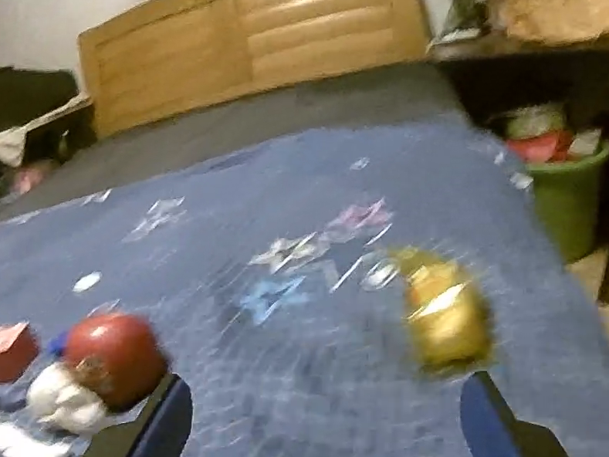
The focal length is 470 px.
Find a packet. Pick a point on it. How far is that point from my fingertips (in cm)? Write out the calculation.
Where the fingertips would meet: pixel (329, 386), depth ≈ 12.9 cm
Packet: pixel (443, 317), depth ≈ 27.2 cm
Ahead = object depth − fingertip depth = 27.2 − 12.9 = 14.3 cm
Right of the fingertips ≈ 6.8 cm
Down from the fingertips ≈ 0.0 cm
Straight-line distance = √(ahead² + right² + down²) = √(14.3² + 6.8² + 0.0²) = 15.8 cm
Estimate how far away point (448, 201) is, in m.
0.50
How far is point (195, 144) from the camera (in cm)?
126.1
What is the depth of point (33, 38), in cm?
186.8
